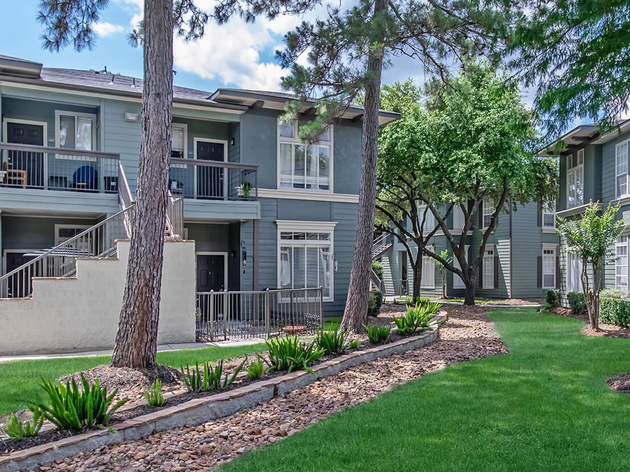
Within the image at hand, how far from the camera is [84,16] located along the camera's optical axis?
10630 millimetres

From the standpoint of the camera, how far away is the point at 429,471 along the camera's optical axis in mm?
4780

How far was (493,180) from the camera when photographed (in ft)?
69.0

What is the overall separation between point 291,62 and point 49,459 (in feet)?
30.5

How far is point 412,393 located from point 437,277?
28426 millimetres

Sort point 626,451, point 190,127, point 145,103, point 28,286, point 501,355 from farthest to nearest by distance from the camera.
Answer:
point 190,127
point 28,286
point 501,355
point 145,103
point 626,451

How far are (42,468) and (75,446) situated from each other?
0.37m

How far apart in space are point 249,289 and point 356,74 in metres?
7.86

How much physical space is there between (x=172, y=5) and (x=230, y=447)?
20.5ft

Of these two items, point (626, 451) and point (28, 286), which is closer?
point (626, 451)

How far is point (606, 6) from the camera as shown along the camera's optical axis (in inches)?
288

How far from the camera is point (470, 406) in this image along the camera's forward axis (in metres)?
7.02

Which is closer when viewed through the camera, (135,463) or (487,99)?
(135,463)

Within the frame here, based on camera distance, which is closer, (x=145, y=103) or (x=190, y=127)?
(x=145, y=103)

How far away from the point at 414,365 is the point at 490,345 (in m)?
2.91

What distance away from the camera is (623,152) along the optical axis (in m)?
19.2

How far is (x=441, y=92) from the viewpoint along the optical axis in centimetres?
1432

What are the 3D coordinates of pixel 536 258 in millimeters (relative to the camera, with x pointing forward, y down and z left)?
(31712, 1173, -11550)

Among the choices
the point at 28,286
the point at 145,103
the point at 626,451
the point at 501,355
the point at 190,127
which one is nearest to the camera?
the point at 626,451

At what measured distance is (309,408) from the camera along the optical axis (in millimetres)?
7338

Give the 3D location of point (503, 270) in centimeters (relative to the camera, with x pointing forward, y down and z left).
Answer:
(3190, 180, -987)

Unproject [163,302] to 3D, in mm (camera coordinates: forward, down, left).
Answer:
(14140, 1465, 3175)

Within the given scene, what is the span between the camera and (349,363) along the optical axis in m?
9.93
